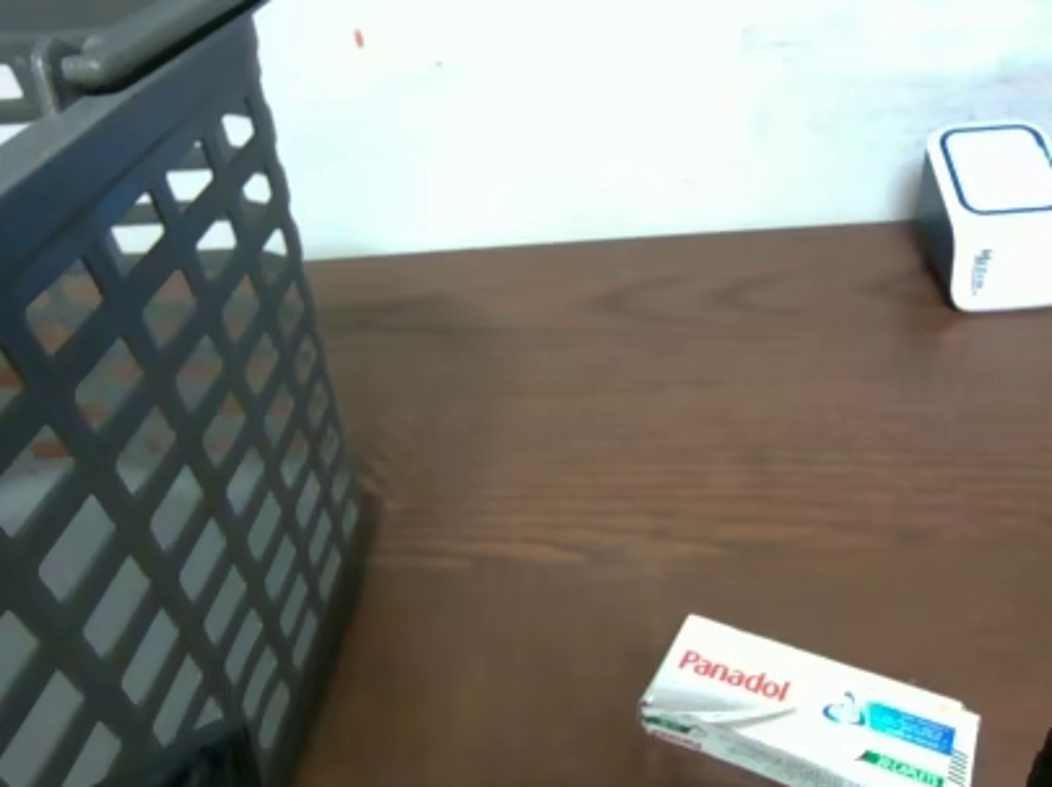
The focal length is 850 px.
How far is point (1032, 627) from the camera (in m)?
0.392
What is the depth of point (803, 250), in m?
0.657
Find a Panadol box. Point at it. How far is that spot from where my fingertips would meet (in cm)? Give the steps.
Where the fingertips would meet: at (638, 767), depth ≈ 9.5 cm
Panadol box: at (811, 723), depth ≈ 33.5 cm
Ahead = object depth − fingertip depth = 33.5 − 9.5 = 24.0 cm
Right of the fingertips ≈ 6.6 cm
Down from the fingertips ≈ 6.7 cm
Straight-line distance = √(ahead² + right² + down²) = √(24.0² + 6.6² + 6.7²) = 25.8 cm
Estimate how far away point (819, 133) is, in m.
0.633
